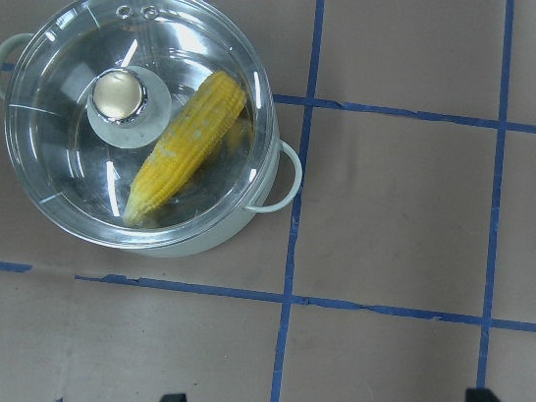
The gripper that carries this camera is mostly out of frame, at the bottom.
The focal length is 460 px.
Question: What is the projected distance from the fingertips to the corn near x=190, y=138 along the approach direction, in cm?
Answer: 30.4 centimetres

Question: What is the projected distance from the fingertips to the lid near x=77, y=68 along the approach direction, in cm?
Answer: 30.9 centimetres

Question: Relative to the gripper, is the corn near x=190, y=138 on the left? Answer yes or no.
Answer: Yes

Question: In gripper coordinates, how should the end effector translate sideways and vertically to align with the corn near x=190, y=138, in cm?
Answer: 11.0 centimetres to the left, 12.1 centimetres up

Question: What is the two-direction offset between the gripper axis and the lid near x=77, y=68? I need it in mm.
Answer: 222 millimetres to the left, 189 millimetres up

